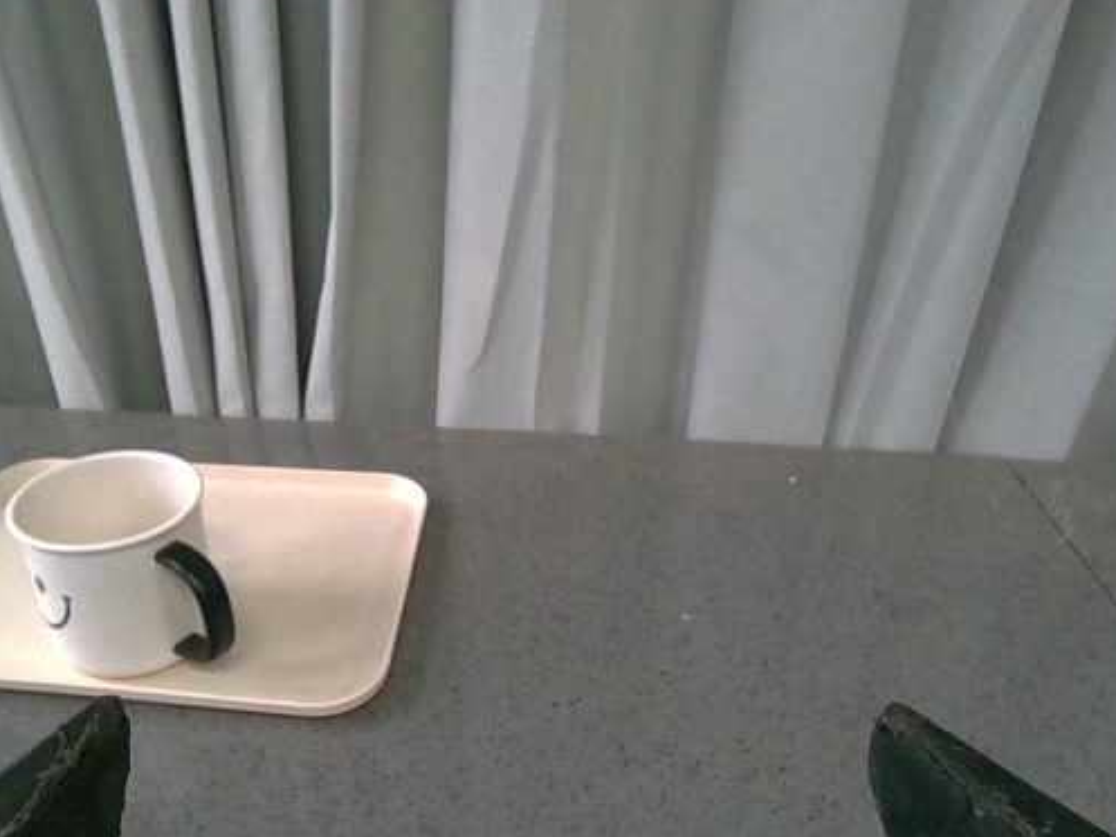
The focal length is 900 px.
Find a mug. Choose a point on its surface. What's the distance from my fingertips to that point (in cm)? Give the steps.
Where the fingertips would meet: pixel (497, 727), depth ~ 10.0 cm
Mug: pixel (95, 550), depth ~ 41.3 cm
Forward = object depth - fingertip depth = 41.3 - 10.0 = 31.3 cm
Right of the fingertips ~ -16.2 cm
Down from the fingertips ~ -1.1 cm
Total distance = sqrt(forward**2 + right**2 + down**2) = sqrt(31.3**2 + (-16.2)**2 + (-1.1)**2) = 35.3 cm
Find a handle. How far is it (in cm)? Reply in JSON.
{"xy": [194, 571], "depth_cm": 42.7}
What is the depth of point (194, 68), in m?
0.58
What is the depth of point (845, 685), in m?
0.45
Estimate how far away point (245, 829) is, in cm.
38.1
